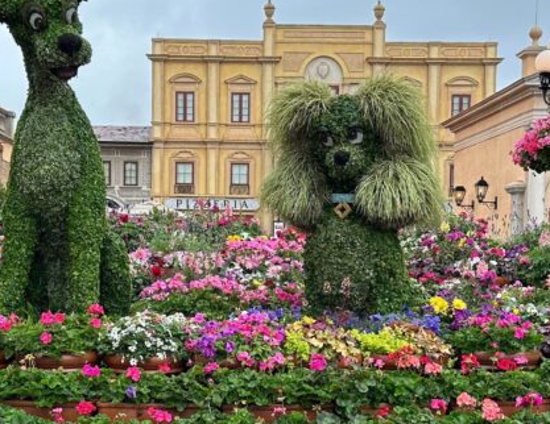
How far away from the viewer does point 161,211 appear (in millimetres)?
13430

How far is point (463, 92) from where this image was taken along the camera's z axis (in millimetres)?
45340

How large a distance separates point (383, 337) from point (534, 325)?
146 centimetres

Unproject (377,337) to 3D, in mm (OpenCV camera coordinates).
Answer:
(638, 791, 5143)

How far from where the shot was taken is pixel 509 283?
8894 millimetres

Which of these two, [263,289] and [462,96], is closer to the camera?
[263,289]

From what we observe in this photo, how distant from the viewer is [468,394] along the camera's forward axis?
4720 millimetres

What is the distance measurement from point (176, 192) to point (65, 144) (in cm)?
3905

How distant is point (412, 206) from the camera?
229 inches

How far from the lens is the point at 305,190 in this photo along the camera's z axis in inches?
239

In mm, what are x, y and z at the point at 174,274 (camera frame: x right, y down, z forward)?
(-1064, 667, 8628)

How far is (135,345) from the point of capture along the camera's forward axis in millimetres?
5000

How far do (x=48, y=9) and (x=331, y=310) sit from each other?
2.88 meters

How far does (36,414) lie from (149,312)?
114cm

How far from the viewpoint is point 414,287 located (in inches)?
250

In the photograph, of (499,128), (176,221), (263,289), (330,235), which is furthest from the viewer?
(499,128)

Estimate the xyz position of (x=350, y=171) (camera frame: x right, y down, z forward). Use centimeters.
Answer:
(53, -28, 598)

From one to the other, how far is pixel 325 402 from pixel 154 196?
40.4 metres

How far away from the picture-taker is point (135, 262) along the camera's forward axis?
891 centimetres

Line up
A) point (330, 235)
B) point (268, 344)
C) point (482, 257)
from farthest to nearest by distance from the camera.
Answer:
point (482, 257) → point (330, 235) → point (268, 344)

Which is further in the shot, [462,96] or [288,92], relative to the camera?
[462,96]

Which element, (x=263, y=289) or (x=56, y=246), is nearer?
(x=56, y=246)

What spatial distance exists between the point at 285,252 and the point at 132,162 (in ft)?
132
